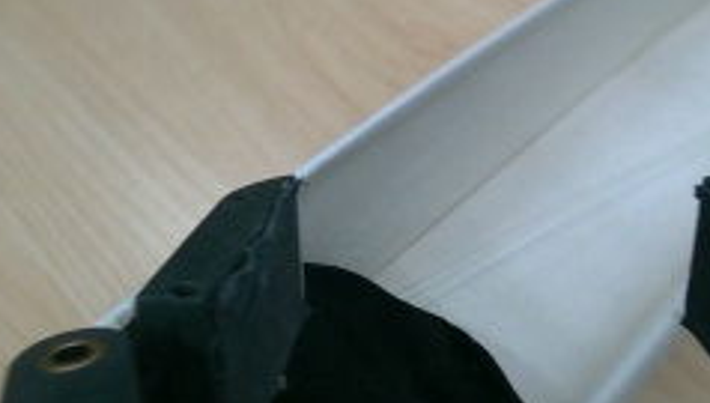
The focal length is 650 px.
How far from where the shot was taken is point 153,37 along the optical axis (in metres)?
0.374

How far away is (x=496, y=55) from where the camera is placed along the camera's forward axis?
0.247 meters

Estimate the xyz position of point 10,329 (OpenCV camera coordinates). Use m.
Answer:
(-0.135, 0.051, 0.278)

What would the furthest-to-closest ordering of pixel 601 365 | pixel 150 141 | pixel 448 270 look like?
1. pixel 150 141
2. pixel 448 270
3. pixel 601 365

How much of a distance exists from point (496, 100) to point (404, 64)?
102mm

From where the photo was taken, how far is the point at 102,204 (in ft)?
1.021

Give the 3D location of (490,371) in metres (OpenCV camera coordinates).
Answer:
(0.053, 0.065, 0.247)

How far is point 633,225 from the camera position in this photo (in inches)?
11.42

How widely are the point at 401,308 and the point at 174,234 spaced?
0.110m

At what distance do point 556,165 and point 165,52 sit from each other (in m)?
0.218

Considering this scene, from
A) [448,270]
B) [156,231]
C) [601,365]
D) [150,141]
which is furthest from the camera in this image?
[150,141]

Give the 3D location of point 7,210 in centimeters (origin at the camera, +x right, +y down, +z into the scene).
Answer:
(-15.3, 0.4, 31.1)

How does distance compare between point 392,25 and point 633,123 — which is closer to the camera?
point 633,123

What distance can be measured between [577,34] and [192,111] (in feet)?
0.636

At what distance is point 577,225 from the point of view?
29.1 cm

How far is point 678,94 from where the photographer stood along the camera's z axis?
1.091 ft

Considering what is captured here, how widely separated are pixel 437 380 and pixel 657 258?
12.0 centimetres

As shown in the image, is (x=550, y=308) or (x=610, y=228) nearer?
(x=550, y=308)

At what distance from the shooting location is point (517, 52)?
257 mm

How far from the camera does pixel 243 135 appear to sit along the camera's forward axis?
33.2 centimetres

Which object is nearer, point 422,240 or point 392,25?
point 422,240

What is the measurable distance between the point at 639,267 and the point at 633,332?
0.107ft

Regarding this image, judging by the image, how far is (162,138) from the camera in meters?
0.332
